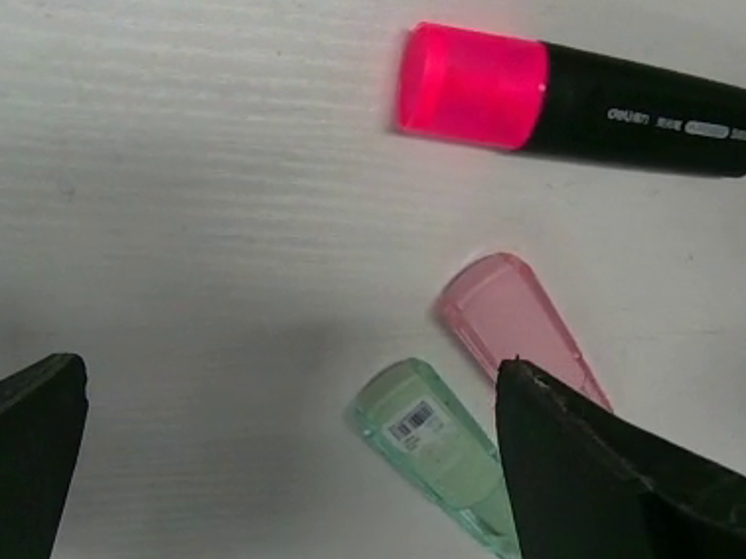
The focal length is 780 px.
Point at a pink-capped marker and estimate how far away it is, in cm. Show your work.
Position in the image: (581, 115)
Edges: (574, 158), (592, 53)
Apparent span = √((592 - 574)² + (158 - 53)²) = 107 px
Physical span ≈ 2.6 cm
Depth = focal length · physical span / apparent span = 780 · 2.6 / 107 = 19.0 cm
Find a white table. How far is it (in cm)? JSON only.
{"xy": [54, 64], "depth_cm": 17.8}
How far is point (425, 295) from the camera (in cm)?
21.9
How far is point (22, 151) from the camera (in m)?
0.184
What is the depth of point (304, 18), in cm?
18.6
